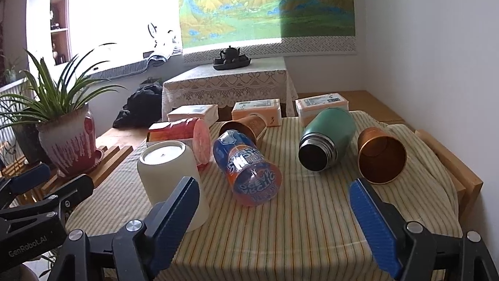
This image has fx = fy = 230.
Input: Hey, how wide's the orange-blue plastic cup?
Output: Approx. 2.2 inches
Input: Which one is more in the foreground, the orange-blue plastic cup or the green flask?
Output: The orange-blue plastic cup
